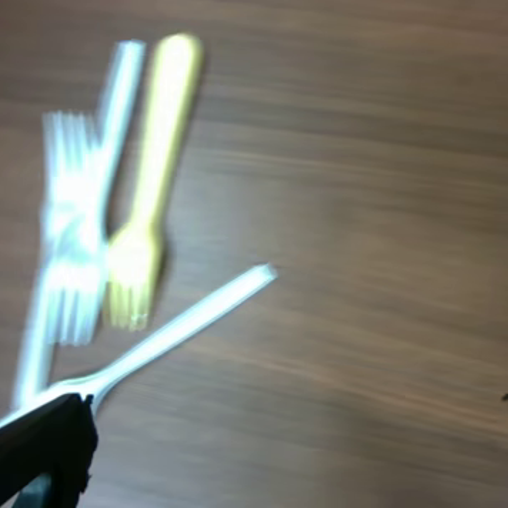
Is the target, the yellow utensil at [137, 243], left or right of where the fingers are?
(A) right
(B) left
B
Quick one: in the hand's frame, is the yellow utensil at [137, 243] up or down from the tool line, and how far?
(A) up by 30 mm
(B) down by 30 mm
B
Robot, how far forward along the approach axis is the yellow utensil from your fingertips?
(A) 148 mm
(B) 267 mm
A
